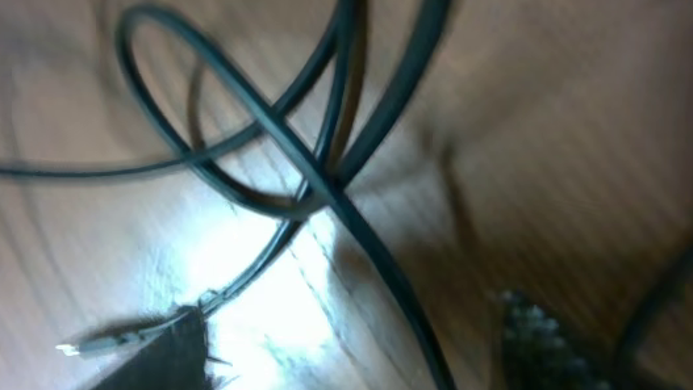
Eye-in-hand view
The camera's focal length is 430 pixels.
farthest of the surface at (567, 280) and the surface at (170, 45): The surface at (170, 45)
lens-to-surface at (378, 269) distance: 5.1 inches
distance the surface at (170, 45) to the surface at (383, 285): 4.2 inches
